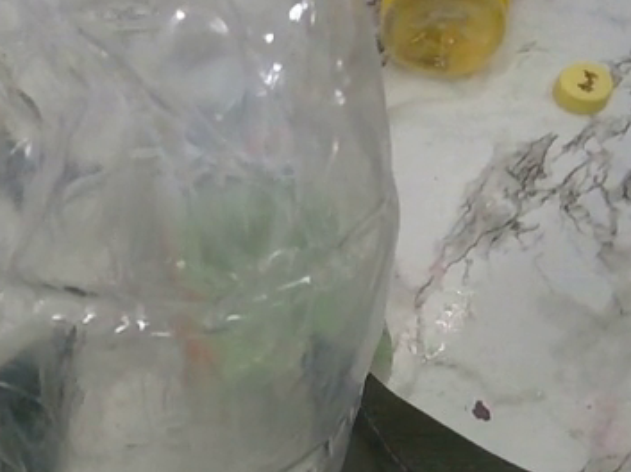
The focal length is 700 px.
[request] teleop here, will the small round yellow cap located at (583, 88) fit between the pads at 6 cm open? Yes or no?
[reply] Yes.
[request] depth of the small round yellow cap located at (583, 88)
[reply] About 39.6 cm.
